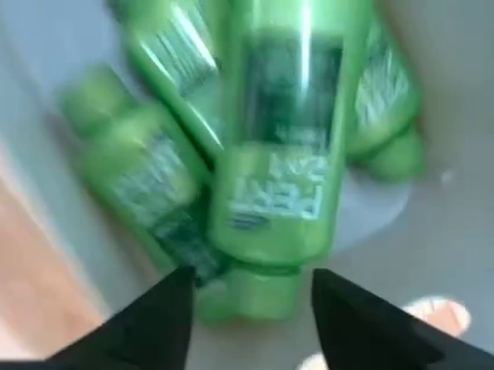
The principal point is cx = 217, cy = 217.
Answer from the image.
Give the vector from the gripper fingertips to the bright green bottle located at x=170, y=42 in centimetres, in the camera frame with x right, y down, z forward.
Answer: (-2.5, -7.1, 0.6)
